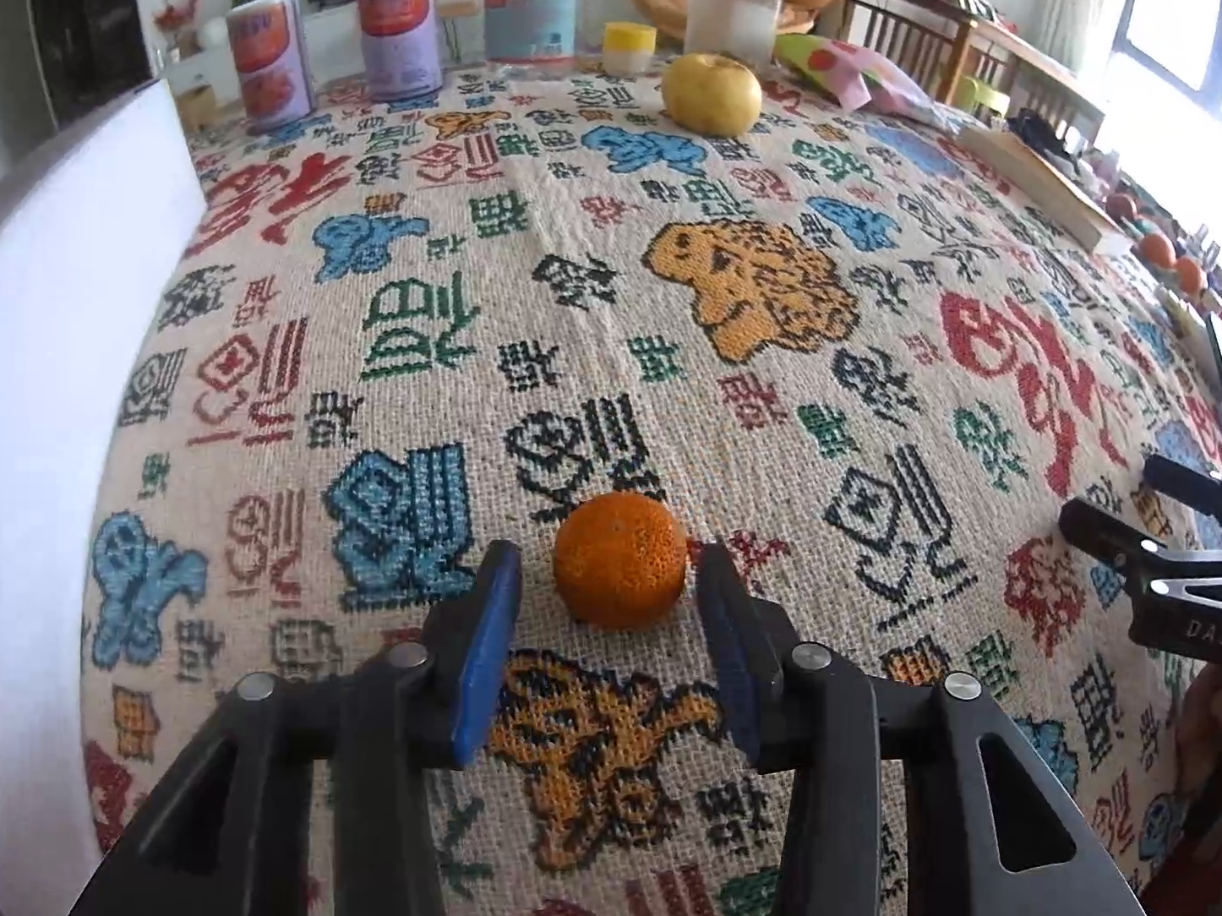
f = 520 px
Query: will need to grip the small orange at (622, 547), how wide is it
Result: About 3 centimetres.
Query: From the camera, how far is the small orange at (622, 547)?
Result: About 10 centimetres.
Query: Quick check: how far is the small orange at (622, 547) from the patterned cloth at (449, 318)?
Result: About 12 centimetres.
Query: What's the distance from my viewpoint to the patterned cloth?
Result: About 18 centimetres.
